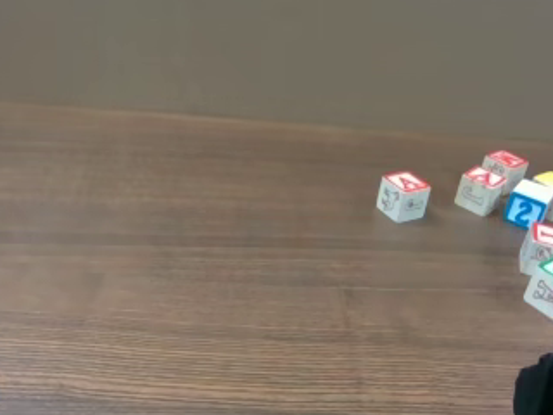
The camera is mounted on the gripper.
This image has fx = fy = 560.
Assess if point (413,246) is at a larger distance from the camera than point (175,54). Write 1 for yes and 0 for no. 0
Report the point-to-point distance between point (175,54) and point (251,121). About 11.0 cm.
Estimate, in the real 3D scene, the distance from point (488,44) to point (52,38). About 45.9 cm.
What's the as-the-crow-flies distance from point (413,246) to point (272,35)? About 27.3 cm.
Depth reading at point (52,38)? About 57.5 cm.
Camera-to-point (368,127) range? About 63.9 cm.
